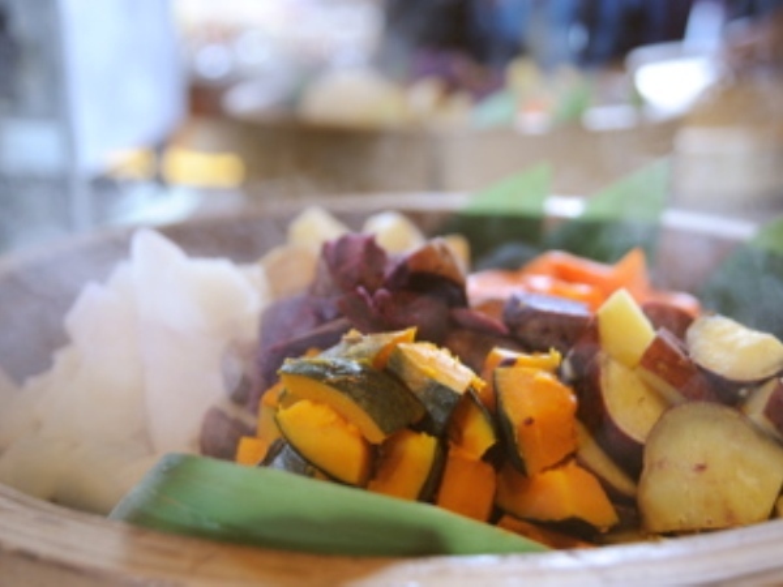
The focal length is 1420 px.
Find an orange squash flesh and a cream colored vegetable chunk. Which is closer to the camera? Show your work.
Orange squash flesh: pixel (354, 394), depth: about 50.5 cm
Cream colored vegetable chunk: pixel (624, 329), depth: about 59.3 cm
Depths: 50.5 < 59.3
Closer: orange squash flesh
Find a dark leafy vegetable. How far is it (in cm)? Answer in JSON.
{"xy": [302, 513], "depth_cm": 47.9}
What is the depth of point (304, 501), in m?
0.480
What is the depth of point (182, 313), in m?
0.678
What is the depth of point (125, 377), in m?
0.656
